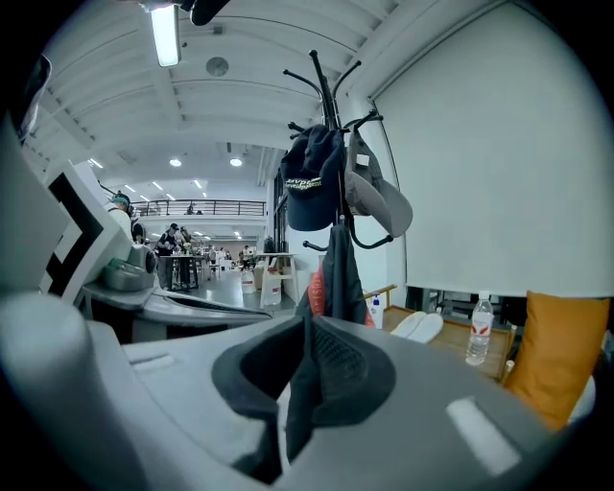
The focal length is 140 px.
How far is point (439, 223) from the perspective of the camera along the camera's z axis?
0.716m

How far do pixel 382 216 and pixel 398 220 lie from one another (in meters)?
0.082

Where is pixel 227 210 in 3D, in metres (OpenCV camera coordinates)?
(-2.653, -1.125, 4.374)

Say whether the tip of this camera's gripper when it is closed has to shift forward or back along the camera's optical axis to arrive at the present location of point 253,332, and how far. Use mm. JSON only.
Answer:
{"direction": "back", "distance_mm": 33}

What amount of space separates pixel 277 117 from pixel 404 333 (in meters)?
2.599

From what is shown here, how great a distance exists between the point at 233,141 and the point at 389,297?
2.473m

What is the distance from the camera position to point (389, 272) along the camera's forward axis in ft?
2.906

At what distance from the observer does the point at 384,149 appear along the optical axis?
992mm

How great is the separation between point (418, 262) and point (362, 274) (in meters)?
0.434

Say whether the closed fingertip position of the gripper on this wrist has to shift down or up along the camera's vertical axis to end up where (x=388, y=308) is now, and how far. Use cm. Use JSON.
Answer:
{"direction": "down", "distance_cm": 33.8}

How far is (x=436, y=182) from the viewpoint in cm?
71.2

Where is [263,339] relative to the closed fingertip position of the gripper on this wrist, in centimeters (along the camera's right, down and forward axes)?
(-1.7, -0.1, -3.7)

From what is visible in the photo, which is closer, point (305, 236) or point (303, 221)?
point (303, 221)

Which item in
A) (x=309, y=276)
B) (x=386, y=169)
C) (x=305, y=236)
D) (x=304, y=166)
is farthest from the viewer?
(x=305, y=236)

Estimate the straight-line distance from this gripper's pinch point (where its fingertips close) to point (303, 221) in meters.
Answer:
0.239

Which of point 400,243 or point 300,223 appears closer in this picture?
point 300,223

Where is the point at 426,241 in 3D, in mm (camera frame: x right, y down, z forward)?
(788, -21, 805)

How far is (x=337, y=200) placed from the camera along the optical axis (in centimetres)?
33.0

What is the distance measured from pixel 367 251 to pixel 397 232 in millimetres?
835

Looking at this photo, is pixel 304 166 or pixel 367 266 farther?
pixel 367 266

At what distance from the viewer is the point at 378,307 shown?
0.607 metres

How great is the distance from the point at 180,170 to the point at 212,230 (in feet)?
7.181

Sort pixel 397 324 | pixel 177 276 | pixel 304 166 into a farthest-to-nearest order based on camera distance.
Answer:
pixel 177 276 → pixel 397 324 → pixel 304 166

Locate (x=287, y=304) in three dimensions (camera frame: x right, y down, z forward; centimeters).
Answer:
(-30.7, 89.7, 205.1)

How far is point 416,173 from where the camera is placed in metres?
0.830

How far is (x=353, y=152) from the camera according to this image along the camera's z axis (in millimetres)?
288

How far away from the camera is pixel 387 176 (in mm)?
959
